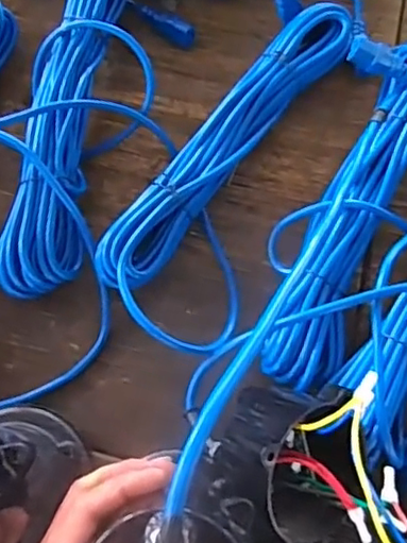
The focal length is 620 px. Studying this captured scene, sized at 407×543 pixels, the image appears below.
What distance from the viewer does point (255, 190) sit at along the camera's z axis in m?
0.597

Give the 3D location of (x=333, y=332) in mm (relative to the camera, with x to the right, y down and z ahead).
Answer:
(108, 49, 534)

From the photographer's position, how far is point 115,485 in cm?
33.6

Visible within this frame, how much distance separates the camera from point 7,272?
0.533 metres

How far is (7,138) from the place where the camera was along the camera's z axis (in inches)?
20.87

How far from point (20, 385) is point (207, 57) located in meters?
0.374

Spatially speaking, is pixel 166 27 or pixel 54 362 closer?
pixel 54 362

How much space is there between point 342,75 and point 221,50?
0.129 m

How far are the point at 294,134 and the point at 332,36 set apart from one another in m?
0.101

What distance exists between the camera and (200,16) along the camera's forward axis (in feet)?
2.122

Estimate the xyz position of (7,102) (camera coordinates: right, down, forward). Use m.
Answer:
(-0.205, -0.177, 0.622)

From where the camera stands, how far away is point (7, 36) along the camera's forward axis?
58.8cm

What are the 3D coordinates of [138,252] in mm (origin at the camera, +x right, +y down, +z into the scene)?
(-57, -18, 540)

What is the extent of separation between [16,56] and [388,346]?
0.462 m

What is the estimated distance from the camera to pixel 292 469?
1.562 feet

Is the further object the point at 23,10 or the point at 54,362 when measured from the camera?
the point at 23,10

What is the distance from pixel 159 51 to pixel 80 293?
269mm

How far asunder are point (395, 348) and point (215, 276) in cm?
16.8

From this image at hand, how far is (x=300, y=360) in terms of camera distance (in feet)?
1.712

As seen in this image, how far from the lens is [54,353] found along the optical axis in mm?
558
